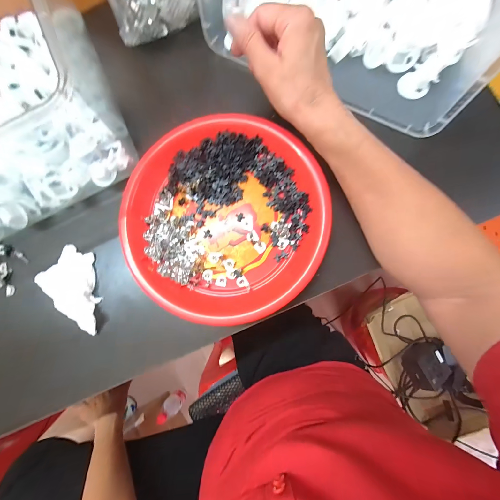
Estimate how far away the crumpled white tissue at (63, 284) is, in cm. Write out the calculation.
Opposite edges: (37, 274), (97, 333)
Physical span ≈ 10.1 cm
Span in pixels = √((97 − 37)² + (333 − 274)²) = 84 px
Focal length ≈ 240 px
Distance from the camera = focal length × physical span ÷ span in pixels = 240 × 10.1 ÷ 84 = 28.9 cm
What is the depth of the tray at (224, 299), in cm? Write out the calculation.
Opposite edges: (118, 219), (331, 219)
Physical span ≈ 24.3 cm
Span in pixels = 331 − 118 = 213 px
Distance from the camera = focal length × physical span ÷ span in pixels = 240 × 24.3 ÷ 213 = 27.4 cm
